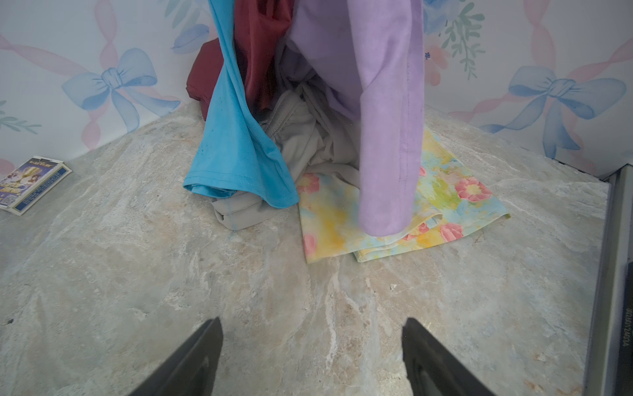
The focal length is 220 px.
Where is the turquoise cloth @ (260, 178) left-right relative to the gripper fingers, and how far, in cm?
5.6 cm left
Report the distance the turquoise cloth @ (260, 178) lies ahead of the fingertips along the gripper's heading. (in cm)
18.1 cm
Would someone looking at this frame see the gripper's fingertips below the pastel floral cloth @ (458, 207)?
yes
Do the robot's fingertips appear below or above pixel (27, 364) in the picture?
above
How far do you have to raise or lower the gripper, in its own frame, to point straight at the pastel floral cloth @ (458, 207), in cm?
6.6 cm down
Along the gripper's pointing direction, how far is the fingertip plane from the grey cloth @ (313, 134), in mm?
257 mm
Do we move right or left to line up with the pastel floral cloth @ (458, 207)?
right
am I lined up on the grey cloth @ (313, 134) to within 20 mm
no
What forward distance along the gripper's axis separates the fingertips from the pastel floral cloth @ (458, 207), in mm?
231 mm
